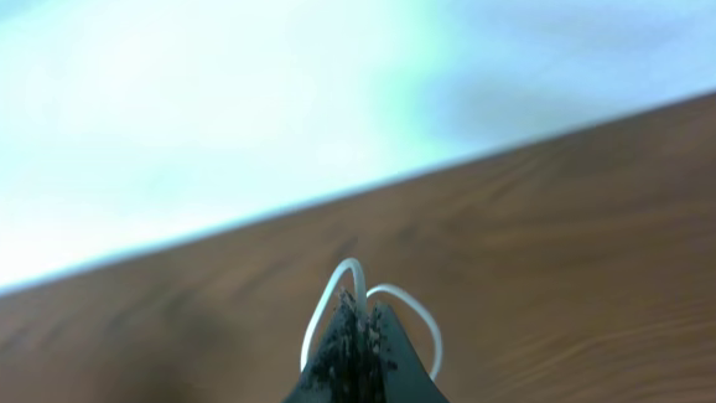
Q1. How far is the spot at (409, 96) from the spot at (701, 154) in millimeters? Just the number.
A1. 322

Q2. The spot at (409, 96) or the spot at (445, 135), farther from camera?
A2. spot at (445, 135)

Q3. is the spot at (162, 129) closer than 800 mm to the camera
A3. yes

Q4. What distance is the spot at (200, 164) from the camera at in millimeters? Just the number.
A4. 439

